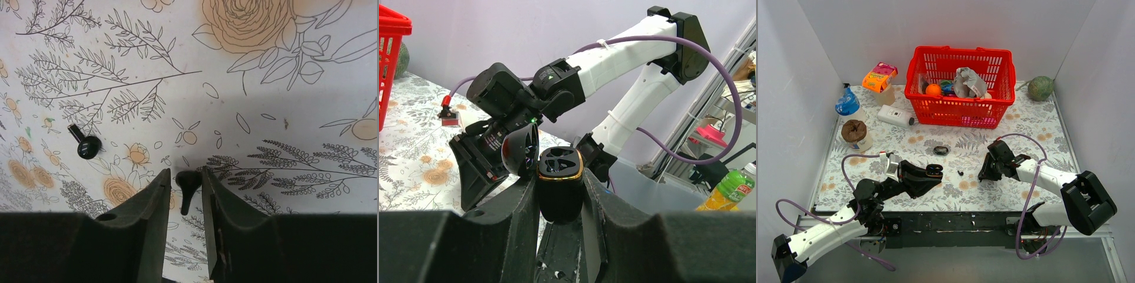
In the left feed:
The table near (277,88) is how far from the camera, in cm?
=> Roughly 10.9 cm
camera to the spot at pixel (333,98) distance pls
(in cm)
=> Roughly 10.2 cm
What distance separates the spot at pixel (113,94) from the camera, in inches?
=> Roughly 6.0 in
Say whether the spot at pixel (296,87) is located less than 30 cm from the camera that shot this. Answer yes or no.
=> Yes
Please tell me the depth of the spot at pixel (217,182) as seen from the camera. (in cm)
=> Roughly 11.6 cm
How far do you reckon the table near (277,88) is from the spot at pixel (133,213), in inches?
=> Roughly 3.3 in
